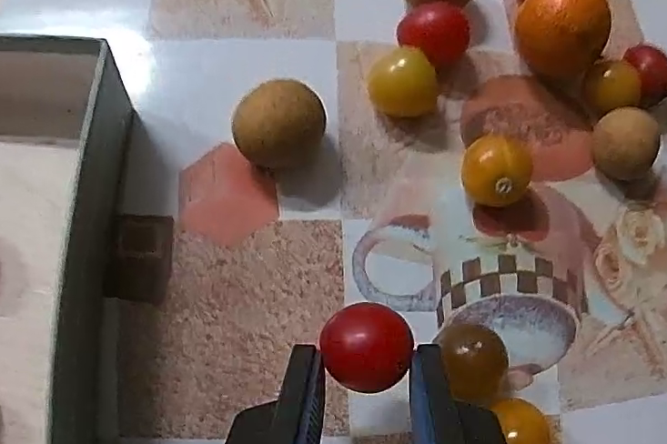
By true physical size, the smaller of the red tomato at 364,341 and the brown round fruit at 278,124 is the red tomato.
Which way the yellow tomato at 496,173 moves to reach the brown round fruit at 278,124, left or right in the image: left.
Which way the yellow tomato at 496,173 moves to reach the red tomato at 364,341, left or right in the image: left.
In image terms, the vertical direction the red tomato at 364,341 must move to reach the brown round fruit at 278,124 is up.
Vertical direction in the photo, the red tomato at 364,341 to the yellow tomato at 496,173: up.
